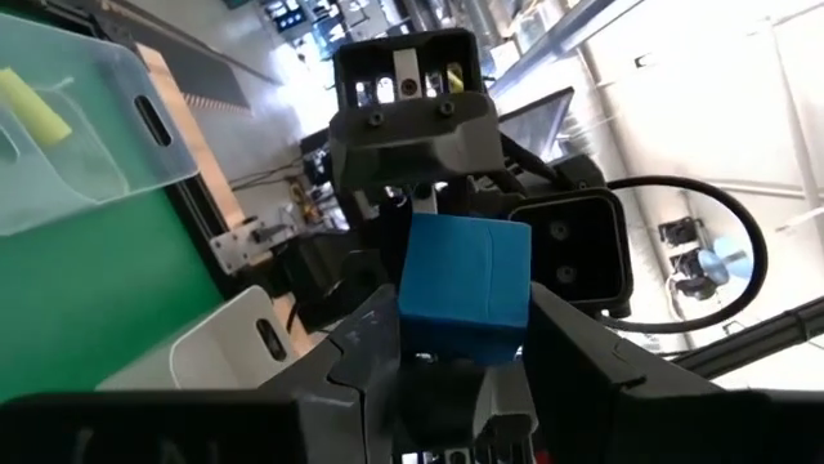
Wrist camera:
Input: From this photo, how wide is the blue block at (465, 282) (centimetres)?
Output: about 3.0 centimeters
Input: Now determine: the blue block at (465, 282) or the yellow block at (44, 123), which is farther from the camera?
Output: the yellow block
